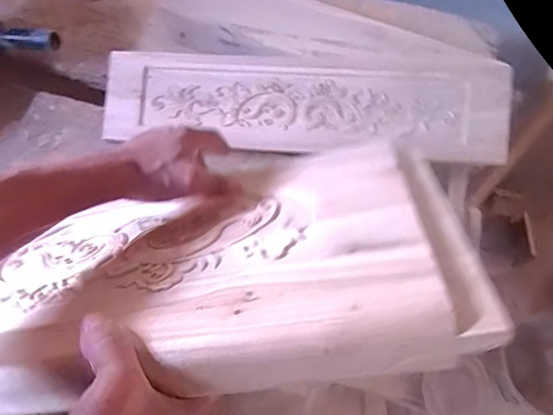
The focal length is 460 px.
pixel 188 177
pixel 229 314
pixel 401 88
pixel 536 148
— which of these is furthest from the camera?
pixel 536 148

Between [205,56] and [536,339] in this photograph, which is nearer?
[205,56]

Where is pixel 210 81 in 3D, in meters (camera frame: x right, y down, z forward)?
(-0.103, -0.195, 0.711)

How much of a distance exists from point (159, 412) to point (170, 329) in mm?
51

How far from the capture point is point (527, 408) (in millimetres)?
1200

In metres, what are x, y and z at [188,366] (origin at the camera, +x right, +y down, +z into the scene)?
(-0.056, 0.101, 0.291)

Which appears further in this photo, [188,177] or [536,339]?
[536,339]

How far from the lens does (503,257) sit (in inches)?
54.37

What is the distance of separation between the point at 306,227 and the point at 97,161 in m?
0.185

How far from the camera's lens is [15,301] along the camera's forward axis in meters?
0.400

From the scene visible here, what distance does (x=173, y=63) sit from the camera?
715 mm

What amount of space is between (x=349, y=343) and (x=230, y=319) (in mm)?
79

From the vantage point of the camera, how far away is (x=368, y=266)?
0.311 m

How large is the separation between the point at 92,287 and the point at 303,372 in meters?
0.204

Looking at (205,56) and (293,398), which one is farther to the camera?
(293,398)

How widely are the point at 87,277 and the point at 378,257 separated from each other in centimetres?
25.6

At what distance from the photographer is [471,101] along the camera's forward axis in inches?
25.23

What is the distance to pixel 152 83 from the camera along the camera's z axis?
71.7 centimetres

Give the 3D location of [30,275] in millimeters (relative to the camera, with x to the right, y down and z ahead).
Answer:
(-234, 65, 436)

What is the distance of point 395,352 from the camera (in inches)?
10.59

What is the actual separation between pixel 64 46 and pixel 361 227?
2.263 ft

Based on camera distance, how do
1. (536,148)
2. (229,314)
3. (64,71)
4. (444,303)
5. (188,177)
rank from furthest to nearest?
(536,148) > (64,71) > (188,177) > (229,314) > (444,303)

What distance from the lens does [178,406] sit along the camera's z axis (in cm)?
30.8
